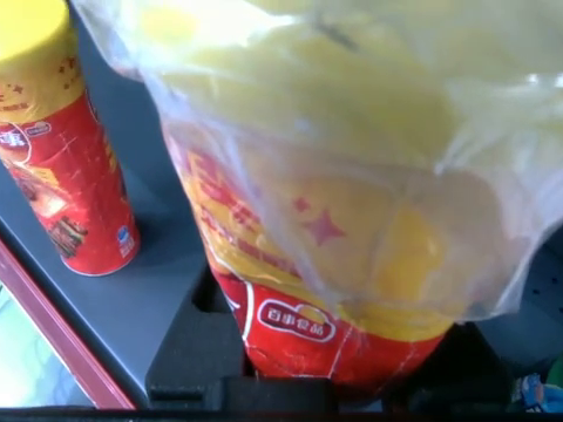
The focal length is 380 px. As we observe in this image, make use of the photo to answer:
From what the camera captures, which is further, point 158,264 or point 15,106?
point 158,264

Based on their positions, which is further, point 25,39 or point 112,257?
point 112,257

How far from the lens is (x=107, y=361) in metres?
0.314

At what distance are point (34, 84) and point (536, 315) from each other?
0.441 meters

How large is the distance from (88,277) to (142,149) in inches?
5.77

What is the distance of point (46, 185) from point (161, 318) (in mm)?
156

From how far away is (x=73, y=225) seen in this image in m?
0.268

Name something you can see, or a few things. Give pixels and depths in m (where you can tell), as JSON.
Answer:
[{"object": "slimmer red can", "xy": [41, 152], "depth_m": 0.207}, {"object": "grey shelf", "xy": [156, 240], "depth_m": 0.365}, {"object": "big red chip can", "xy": [299, 270]}]

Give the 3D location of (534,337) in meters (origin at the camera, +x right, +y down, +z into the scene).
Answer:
(0.237, 0.118, 0.362)

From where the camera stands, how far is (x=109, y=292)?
343 millimetres

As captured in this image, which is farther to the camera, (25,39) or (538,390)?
(538,390)

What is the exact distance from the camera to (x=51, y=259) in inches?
14.04

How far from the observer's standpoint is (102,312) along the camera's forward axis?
0.333 m

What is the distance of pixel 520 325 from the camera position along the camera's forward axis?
366mm

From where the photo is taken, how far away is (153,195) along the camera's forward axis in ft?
1.263

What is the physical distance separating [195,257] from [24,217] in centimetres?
18.3

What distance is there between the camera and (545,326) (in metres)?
0.367

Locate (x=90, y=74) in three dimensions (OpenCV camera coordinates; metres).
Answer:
(-0.244, -0.175, 0.480)
